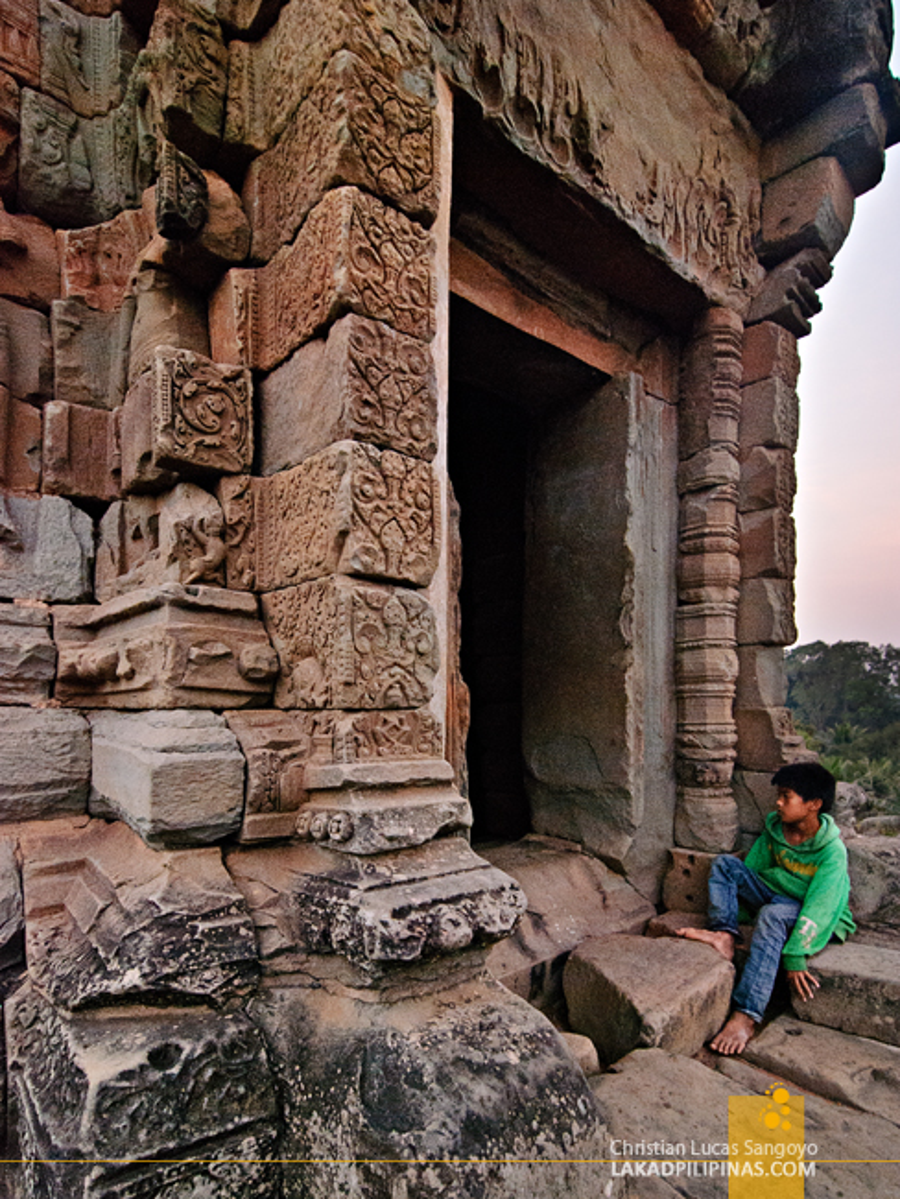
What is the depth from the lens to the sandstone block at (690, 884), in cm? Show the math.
Opposite edges: (694, 849), (681, 912)
True size across the line of sight ≈ 33.9 cm
Size in the image = √((694 − 681)² + (912 − 849)²) = 64 px
Focal length ≈ 690 px
Distance = focal length × true size ÷ size in the image = 690 × 33.9 ÷ 64 = 365.5 cm
